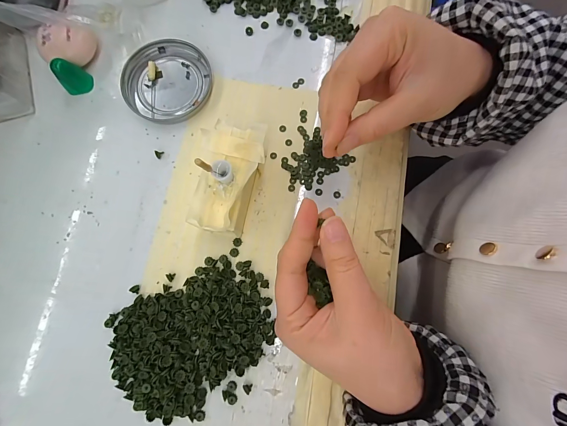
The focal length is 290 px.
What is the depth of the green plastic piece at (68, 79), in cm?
25.4
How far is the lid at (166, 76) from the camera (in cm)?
26.0
